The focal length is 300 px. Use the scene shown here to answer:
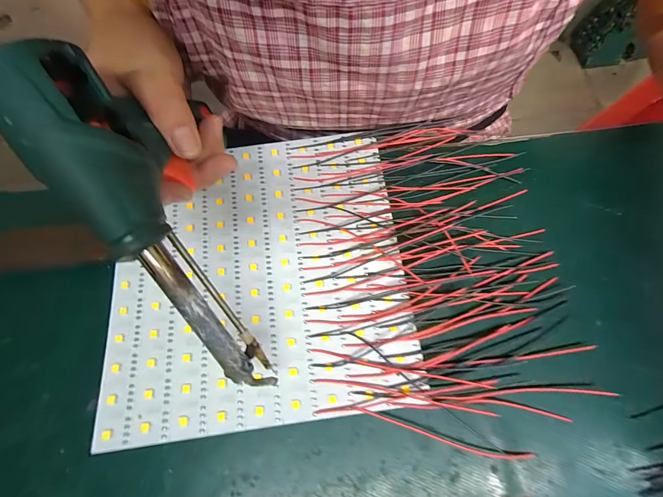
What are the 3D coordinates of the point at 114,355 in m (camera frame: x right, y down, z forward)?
(-0.148, 0.073, 0.208)

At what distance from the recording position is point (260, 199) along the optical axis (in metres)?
0.247

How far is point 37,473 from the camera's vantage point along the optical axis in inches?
7.40

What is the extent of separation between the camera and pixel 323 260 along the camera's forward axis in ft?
0.753

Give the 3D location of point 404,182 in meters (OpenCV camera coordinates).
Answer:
(0.059, -0.054, 0.248)

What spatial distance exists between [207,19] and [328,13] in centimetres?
6.4

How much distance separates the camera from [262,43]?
0.162 meters

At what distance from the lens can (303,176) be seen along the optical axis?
0.826 ft

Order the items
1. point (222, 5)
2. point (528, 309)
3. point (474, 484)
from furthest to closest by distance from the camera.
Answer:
point (528, 309) > point (474, 484) > point (222, 5)

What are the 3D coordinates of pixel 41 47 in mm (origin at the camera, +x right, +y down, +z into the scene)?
(-109, -75, 114)

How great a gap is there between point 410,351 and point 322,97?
17.5 cm

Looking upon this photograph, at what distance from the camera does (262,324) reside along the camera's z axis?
0.705ft

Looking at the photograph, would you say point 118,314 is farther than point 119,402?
Yes

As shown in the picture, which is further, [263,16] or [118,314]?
[118,314]

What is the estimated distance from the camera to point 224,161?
0.658ft

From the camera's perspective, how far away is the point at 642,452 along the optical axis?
0.188 m

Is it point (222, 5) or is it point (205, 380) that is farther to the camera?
point (205, 380)

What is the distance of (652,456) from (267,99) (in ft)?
1.083

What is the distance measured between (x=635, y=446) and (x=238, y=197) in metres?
0.316

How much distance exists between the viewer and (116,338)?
21.1cm

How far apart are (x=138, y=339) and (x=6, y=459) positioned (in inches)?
3.86

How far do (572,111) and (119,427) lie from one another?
189.4 cm

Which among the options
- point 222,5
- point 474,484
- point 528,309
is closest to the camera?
point 222,5
